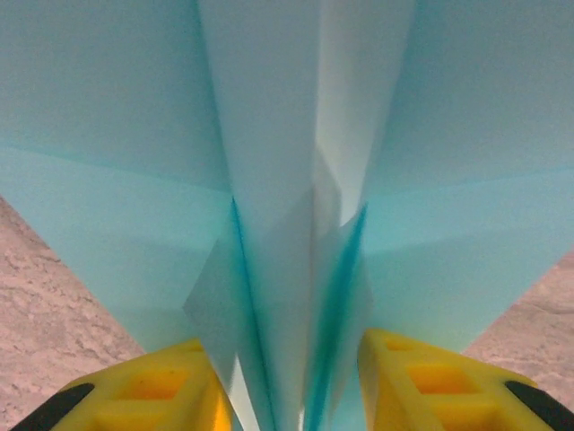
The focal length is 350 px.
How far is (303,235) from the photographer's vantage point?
0.066m

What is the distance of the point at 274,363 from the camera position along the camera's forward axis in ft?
0.264

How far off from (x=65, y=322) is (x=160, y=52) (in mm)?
82

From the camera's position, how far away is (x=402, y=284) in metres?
0.078

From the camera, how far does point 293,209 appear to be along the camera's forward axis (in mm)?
65

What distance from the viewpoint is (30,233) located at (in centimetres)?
9.7

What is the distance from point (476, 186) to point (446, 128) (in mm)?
15

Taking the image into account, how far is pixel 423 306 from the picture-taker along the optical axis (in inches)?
3.18

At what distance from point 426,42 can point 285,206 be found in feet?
0.141

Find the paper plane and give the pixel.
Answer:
[270,180]

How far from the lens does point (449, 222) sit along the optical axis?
0.078 meters

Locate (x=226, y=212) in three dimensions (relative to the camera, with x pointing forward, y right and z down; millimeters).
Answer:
(75, -14, -1)

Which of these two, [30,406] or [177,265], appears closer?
[177,265]

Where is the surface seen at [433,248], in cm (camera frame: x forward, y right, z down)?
(7.8, 3.2, 0.7)

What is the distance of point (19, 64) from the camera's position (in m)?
0.077

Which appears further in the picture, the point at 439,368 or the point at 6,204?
the point at 6,204
